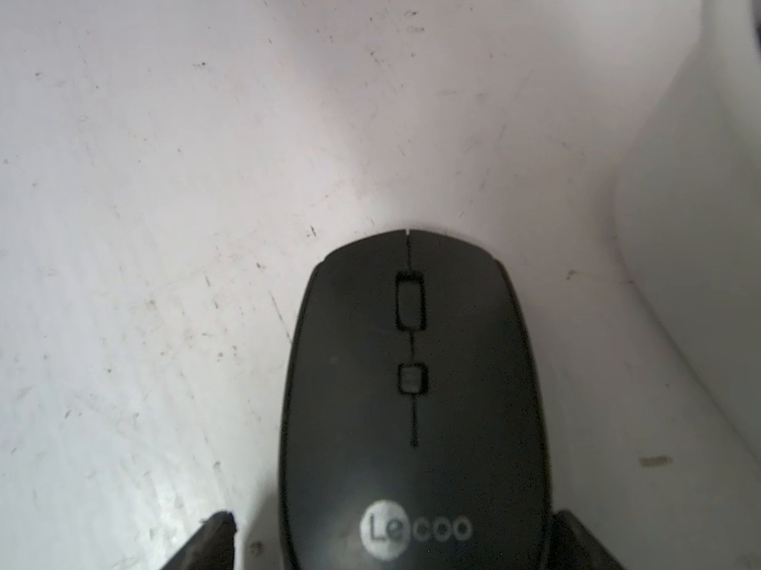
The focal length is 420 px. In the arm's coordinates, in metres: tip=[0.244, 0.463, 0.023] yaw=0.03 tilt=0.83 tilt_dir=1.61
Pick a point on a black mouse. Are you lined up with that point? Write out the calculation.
Black mouse: at (413, 443)
Where the gripper would land, going straight down: (393, 532)
Offset right in the picture ≈ 0.005 m
Offset up in the picture ≈ 0.017 m
Picture right, in the arm's axes = (cos(yaw), sin(yaw)) = (cos(0.03), sin(0.03)) = (1.000, 0.030)
Picture up, in the arm's axes = (-sin(yaw), cos(yaw)) = (-0.030, 1.000)
Move = offset right × picture right + offset up × picture up = 0.005 × (1.000, 0.030) + 0.017 × (-0.030, 1.000) = (0.004, 0.017) m
New position = tip + move = (0.244, 0.463) + (0.004, 0.017) = (0.248, 0.480) m
Length of the move = √(0.004² + 0.017²) = 0.017 m
Lined up (within 0.02 m)? 0.017 < 0.02, so yes
